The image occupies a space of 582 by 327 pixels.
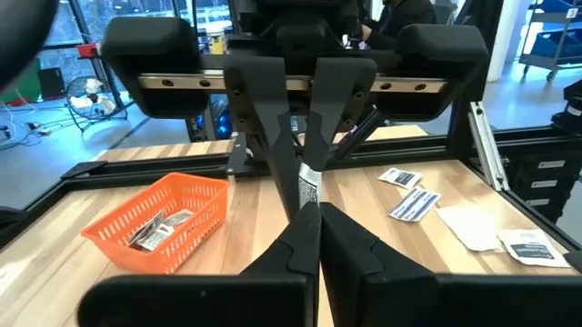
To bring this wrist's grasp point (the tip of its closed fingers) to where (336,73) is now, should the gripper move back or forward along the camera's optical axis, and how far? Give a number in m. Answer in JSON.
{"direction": "forward", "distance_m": 0.044}

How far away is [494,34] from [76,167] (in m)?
0.806

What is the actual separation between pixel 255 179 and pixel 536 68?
496.3 cm

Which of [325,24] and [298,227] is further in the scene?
[325,24]

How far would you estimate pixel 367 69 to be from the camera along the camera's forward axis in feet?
0.508

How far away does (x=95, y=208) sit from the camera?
1.647 ft

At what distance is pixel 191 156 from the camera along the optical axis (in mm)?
622

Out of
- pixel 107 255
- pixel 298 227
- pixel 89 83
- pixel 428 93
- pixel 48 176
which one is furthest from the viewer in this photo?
pixel 89 83

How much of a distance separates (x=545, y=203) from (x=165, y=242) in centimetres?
70.4

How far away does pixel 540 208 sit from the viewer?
23.36 inches

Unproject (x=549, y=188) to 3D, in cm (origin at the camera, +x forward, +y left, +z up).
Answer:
(57.5, -50.7, -4.4)

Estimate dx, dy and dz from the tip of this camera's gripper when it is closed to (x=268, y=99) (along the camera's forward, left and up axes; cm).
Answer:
(4.1, 2.2, 5.3)

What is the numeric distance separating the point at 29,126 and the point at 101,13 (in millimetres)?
1704

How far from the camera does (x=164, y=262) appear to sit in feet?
1.100

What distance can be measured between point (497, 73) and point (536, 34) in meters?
0.727

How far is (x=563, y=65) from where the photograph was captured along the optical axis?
364.9 centimetres

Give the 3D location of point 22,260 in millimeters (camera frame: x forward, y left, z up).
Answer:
(400, 371, -129)

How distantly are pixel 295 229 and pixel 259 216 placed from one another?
375 mm

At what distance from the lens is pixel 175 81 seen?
6.40 inches

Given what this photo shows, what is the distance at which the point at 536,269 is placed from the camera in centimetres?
32.2

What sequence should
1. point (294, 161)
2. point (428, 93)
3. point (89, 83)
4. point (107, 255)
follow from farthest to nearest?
point (89, 83), point (107, 255), point (428, 93), point (294, 161)

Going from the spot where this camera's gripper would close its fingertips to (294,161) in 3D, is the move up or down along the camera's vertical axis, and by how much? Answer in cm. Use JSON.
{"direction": "up", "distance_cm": 2.2}

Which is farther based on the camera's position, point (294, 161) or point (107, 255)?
point (107, 255)

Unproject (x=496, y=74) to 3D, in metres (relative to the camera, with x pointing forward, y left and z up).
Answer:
(3.728, -2.598, 1.182)

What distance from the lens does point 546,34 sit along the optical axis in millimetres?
3633

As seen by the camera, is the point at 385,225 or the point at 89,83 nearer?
the point at 385,225

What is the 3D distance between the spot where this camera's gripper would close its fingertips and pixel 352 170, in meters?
0.455
